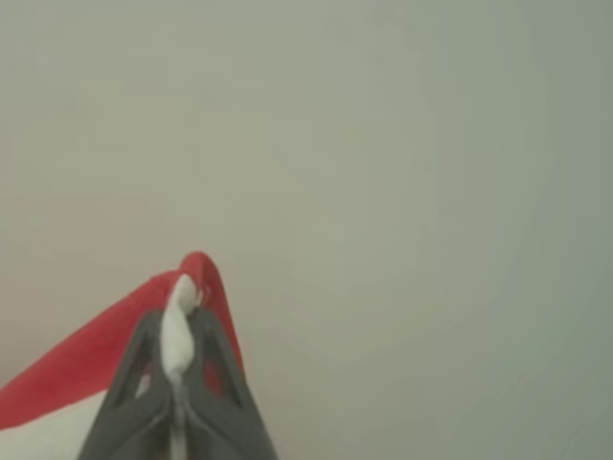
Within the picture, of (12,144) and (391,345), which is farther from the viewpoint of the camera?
(391,345)

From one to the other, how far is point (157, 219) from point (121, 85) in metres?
0.063

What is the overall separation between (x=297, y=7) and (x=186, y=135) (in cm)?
7.0

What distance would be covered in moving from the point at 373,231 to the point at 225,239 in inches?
2.74

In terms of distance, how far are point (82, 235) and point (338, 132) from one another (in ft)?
0.428

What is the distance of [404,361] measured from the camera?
287 millimetres

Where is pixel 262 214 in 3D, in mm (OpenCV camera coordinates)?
(-21, -8, 268)

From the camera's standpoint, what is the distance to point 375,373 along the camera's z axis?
28.8 cm

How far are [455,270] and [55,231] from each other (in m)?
0.195

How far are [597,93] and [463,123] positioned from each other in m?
0.056

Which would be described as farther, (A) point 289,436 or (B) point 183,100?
(A) point 289,436

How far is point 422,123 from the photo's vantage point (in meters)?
0.266

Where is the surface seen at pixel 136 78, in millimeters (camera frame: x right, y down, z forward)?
(-77, -68, 251)

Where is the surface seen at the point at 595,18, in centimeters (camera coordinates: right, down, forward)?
(11.6, -8.5, 26.3)

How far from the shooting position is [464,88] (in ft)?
0.868

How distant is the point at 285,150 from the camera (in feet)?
0.864

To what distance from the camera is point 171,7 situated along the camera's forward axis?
0.248 metres

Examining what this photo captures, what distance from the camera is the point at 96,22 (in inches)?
9.67

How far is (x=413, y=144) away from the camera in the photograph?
0.267 m

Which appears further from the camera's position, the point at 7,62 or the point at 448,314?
the point at 448,314

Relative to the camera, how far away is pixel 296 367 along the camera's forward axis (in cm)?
28.4
